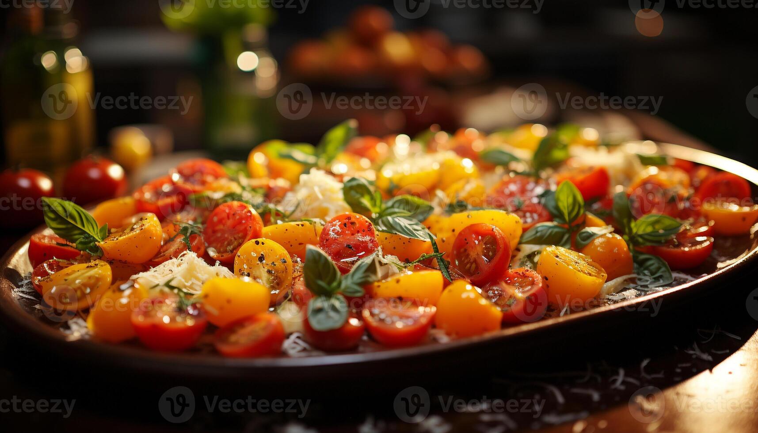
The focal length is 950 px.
What depth would a depth sensor at the camera report for the halved red cherry tomato at x=168, y=324? Answer: 35.6 cm.
Quick one: depth of the whole red cherry tomato at x=94, y=180? Answer: 56.9 cm.
Say the depth of the basil sprig at x=646, y=237. Answer: 43.8 cm.
How far from the camera would you say the spot at x=58, y=92 is? Answer: 60.5 cm.
How far back from the lens is the halved yellow cherry tomato at x=470, y=218? Answer: 43.0 cm.
